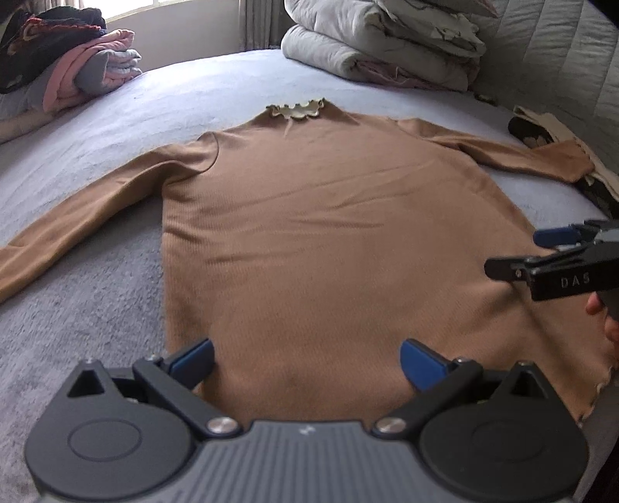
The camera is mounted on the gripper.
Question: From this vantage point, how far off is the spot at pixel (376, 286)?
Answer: Approx. 18.3 centimeters

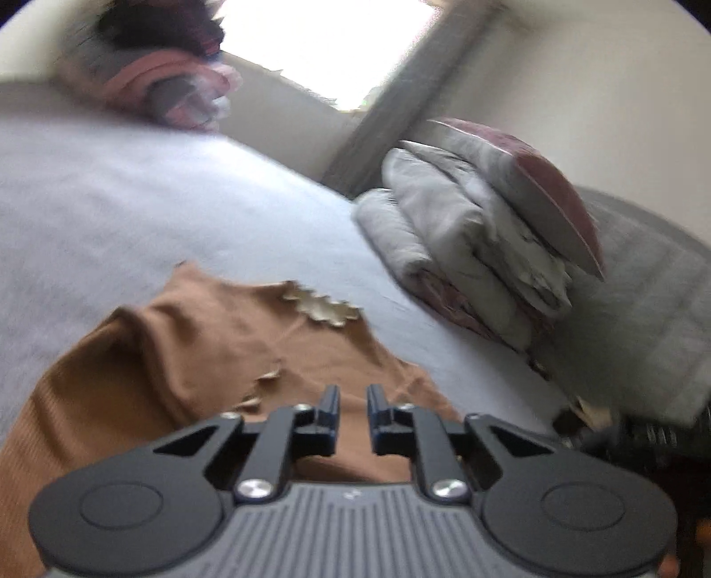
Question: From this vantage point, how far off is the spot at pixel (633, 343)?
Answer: Approx. 63.0 centimeters

